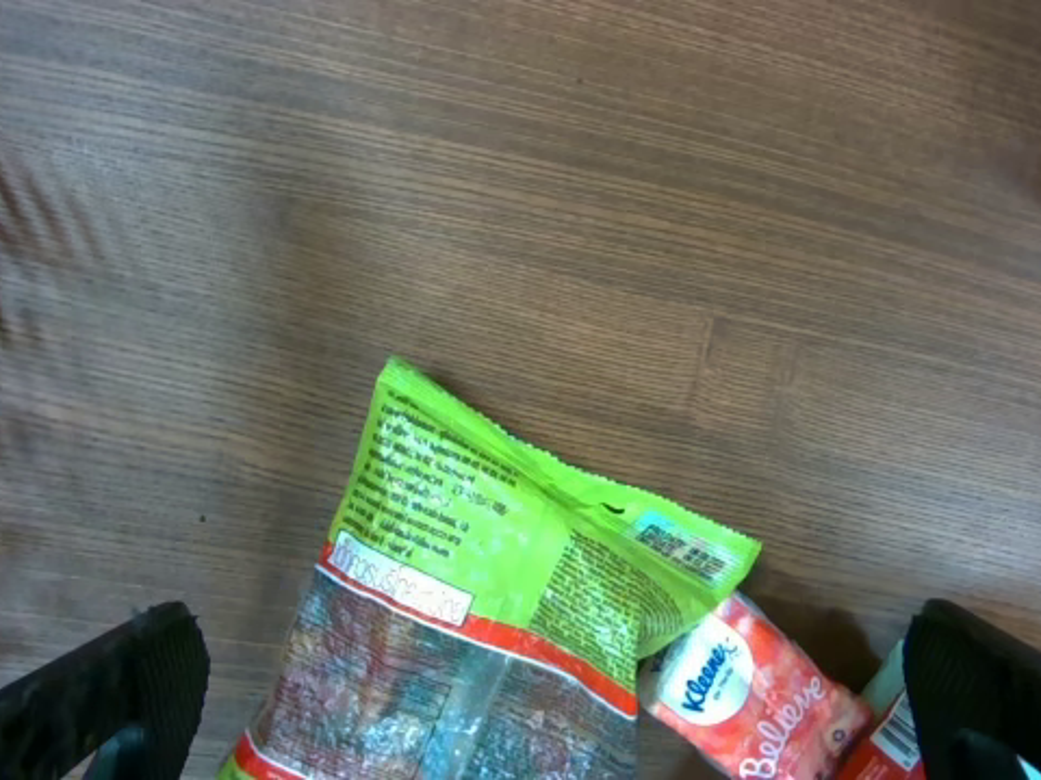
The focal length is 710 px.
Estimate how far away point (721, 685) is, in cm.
24.2
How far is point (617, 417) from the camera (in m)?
0.27
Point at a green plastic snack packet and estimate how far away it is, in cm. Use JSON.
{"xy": [517, 573], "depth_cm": 22.2}
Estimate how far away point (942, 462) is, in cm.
29.1
